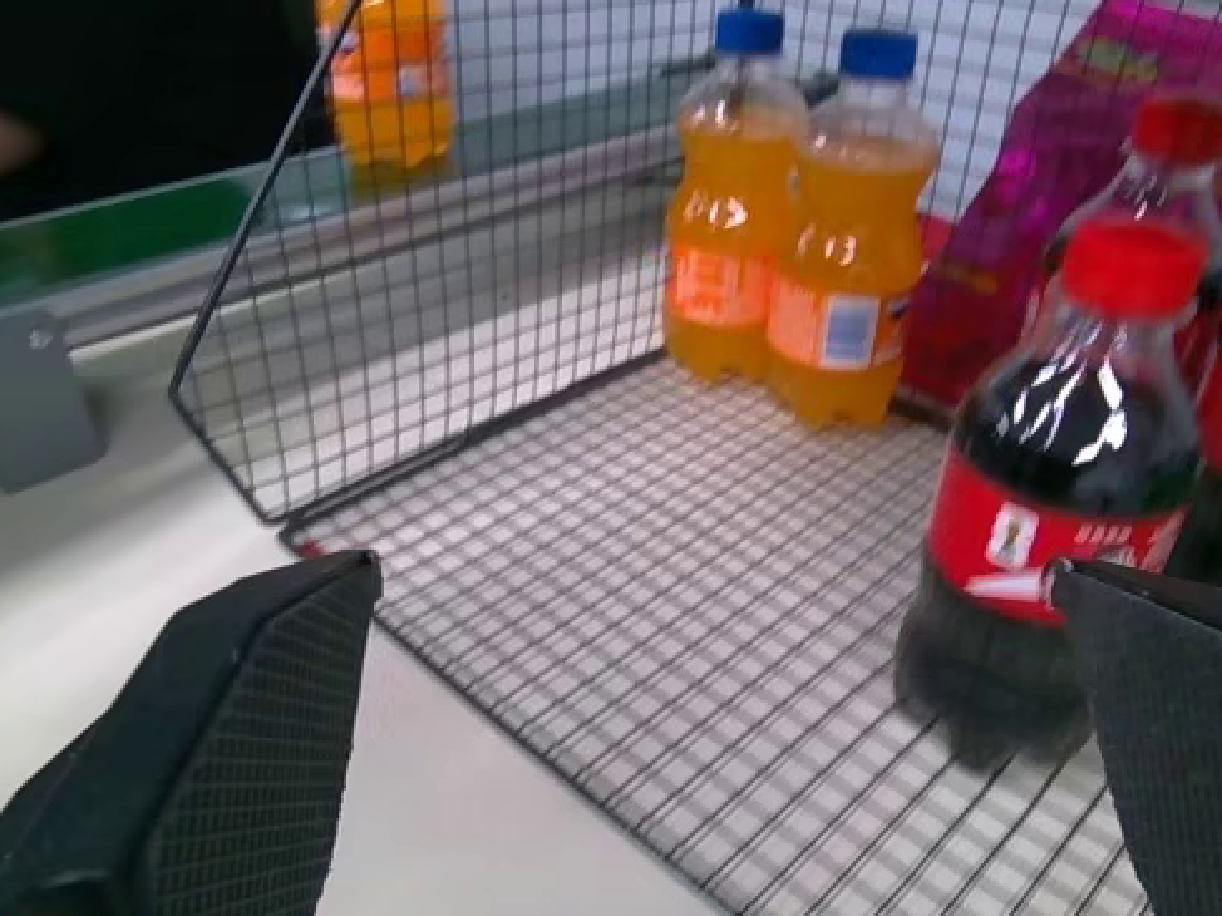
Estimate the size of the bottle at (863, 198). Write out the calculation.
True size ≈ 16.1 cm
Opposite edges: (820, 422), (896, 30)
Size in pixels = √((896 − 820)² + (422 − 30)²) = 399 px
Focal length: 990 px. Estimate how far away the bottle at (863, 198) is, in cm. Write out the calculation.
Depth = focal length × true size / size in pixels = 990 × 16.1 / 399 = 39.9 cm
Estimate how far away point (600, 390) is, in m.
0.490
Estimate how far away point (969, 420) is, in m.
0.261
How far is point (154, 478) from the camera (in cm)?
42.1
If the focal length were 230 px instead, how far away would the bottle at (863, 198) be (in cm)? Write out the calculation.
Depth = focal length × true size / size in pixels = 230 × 16.1 / 399 = 9.3 cm
